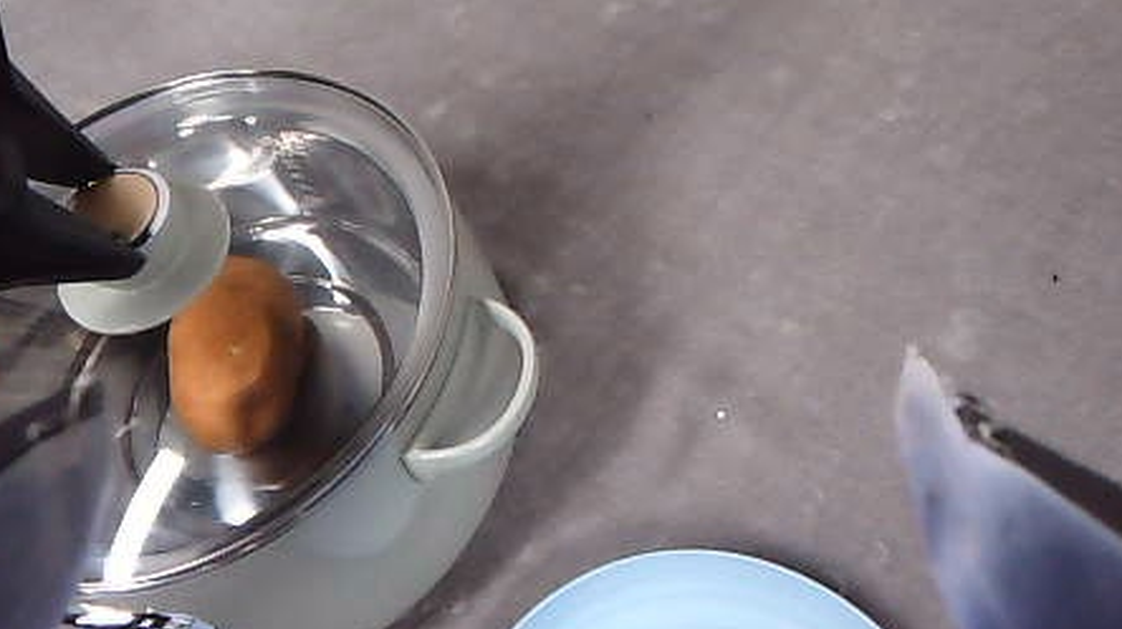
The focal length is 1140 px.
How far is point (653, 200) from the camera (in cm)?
60.2
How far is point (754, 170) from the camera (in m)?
0.599
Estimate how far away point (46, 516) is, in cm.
10.9
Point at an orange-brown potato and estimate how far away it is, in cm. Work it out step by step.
Position in the image: (238, 354)
Opposite edges: (238, 256), (238, 458)
Apparent span = 458 - 256 = 202 px
Physical span ≈ 8.8 cm
Depth = focal length × physical span / apparent span = 1140 × 8.8 / 202 = 49.7 cm
